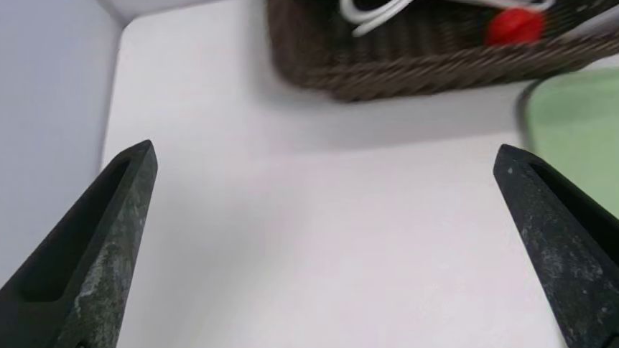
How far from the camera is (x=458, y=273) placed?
0.378 meters

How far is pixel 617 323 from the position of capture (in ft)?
0.263

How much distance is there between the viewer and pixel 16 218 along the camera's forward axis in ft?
1.251

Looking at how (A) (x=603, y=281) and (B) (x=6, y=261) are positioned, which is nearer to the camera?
(A) (x=603, y=281)

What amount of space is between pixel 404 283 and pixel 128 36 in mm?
434

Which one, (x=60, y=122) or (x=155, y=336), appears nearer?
(x=155, y=336)

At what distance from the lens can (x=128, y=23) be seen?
565 millimetres

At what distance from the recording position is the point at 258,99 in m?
0.483

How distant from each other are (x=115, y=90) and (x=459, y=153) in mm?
386

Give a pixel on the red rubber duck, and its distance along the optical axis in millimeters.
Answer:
(515, 25), 398 millimeters

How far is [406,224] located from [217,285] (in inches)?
7.01

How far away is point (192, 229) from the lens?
446 mm

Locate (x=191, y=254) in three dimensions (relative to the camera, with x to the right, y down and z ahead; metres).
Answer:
(-0.113, 0.076, 0.437)

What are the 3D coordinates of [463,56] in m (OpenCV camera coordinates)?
(0.108, -0.083, 0.330)

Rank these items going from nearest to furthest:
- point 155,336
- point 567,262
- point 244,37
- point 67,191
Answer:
point 567,262 < point 155,336 < point 67,191 < point 244,37

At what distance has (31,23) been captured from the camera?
16.47 inches

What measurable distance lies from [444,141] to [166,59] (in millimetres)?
327

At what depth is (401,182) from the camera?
415 millimetres
